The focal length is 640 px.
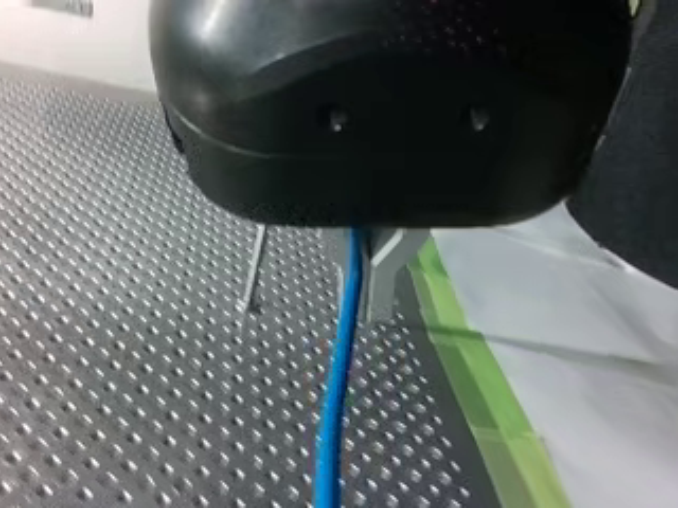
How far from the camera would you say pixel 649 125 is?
2.738 ft

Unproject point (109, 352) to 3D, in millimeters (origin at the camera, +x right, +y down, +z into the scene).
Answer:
(-152, 65, 419)

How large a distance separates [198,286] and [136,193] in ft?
0.52

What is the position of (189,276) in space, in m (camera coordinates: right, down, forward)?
(-0.121, 0.018, 0.519)

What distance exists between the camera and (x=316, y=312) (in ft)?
1.71

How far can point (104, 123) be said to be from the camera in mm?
739

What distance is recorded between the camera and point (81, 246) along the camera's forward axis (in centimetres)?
51.5

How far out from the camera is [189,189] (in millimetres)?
652

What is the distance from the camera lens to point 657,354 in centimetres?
62.2

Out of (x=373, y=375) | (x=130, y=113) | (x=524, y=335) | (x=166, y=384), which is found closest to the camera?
(x=166, y=384)

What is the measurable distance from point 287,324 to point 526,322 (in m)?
0.24

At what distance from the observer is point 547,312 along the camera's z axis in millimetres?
634

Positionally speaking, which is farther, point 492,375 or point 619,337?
point 619,337

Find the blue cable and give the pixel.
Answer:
[335, 390]

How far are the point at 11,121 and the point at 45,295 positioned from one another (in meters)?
0.32

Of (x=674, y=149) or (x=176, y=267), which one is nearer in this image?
(x=176, y=267)

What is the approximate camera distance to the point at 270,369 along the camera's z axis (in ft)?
1.47

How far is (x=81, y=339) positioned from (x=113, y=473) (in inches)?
4.48
